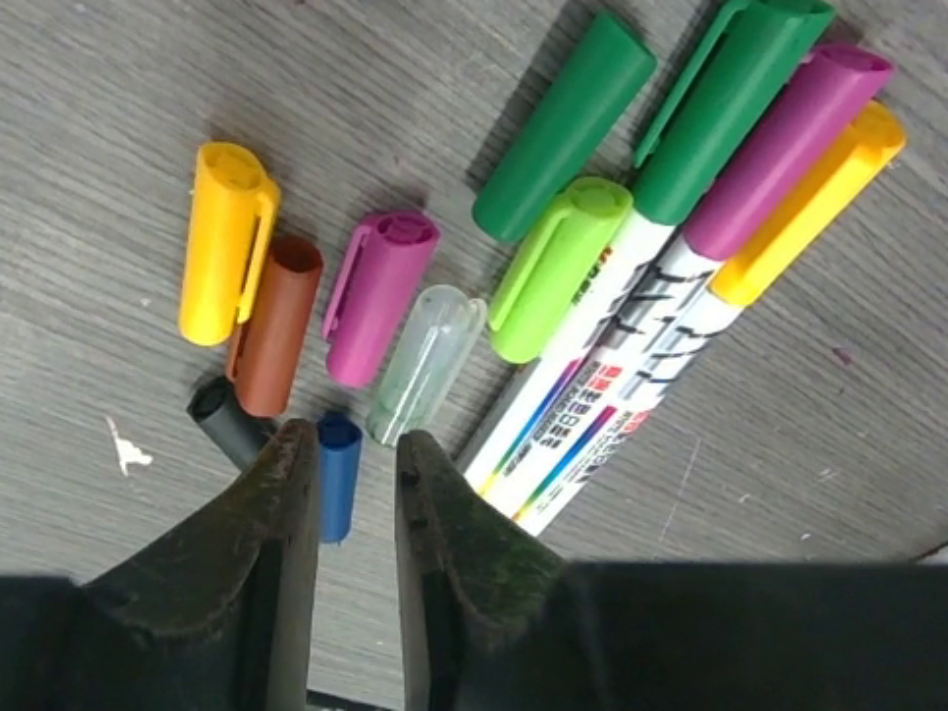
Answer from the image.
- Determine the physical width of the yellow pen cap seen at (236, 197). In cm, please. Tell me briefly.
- 1.3cm
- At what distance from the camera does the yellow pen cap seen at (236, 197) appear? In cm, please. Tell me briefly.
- It's roughly 14.1cm from the lens.
